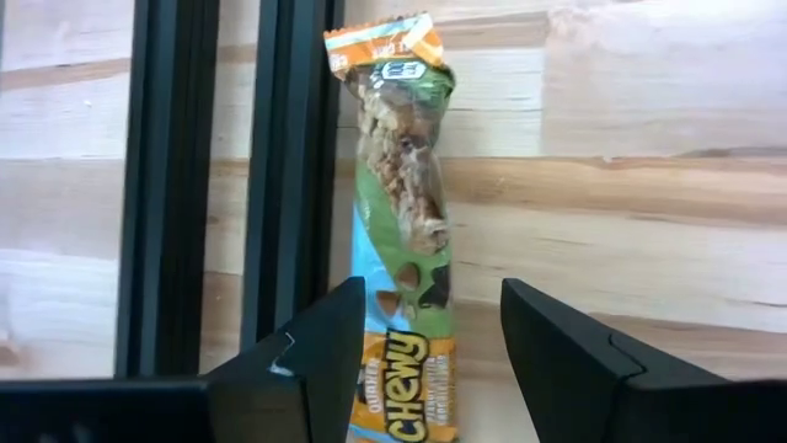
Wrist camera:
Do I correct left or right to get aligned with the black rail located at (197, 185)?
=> left
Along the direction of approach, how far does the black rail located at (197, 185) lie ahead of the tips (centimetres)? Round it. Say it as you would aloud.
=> five centimetres
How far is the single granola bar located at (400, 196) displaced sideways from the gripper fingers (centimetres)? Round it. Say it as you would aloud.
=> left: one centimetre
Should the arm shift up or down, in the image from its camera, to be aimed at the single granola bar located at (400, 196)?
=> up
